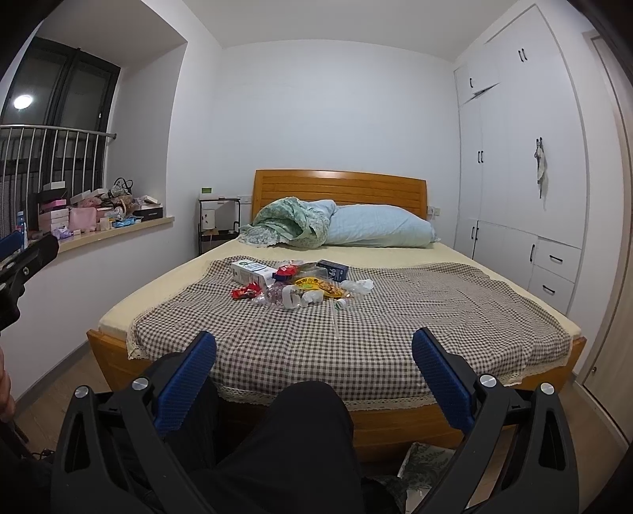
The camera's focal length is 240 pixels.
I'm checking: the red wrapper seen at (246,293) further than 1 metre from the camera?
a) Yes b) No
b
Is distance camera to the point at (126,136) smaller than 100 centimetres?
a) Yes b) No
b
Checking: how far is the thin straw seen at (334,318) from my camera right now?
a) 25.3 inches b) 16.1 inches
a
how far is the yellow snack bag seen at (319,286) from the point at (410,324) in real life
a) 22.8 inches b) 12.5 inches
b
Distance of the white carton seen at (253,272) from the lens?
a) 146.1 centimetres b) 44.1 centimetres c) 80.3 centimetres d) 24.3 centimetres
c
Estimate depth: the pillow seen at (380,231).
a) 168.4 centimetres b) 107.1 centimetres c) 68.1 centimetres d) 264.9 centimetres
a
